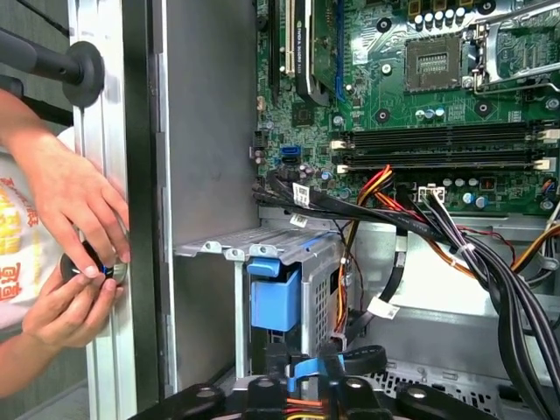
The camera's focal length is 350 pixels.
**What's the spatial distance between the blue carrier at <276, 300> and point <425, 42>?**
9.2 in

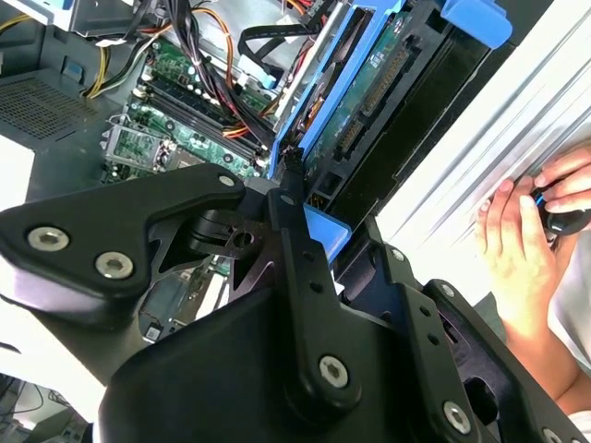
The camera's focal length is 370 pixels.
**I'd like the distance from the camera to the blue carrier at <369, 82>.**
4.7 in

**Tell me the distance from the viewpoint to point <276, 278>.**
3.4 in

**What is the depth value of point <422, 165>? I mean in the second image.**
17.1 in

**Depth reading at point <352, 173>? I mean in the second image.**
5.2 in

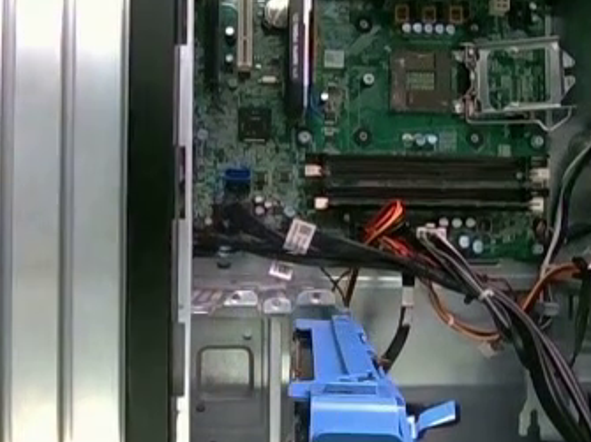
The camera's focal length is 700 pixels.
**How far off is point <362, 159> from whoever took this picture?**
17.9 in

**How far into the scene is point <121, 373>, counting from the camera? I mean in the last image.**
18.0 in

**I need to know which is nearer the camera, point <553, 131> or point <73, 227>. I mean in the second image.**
point <73, 227>

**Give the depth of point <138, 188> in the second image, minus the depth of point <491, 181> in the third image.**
-14.6 in

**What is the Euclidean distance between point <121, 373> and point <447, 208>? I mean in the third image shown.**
9.4 in

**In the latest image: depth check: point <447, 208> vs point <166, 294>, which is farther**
point <447, 208>

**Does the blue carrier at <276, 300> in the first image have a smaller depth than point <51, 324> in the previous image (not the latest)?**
nope

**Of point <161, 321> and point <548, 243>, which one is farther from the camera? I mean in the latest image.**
point <548, 243>

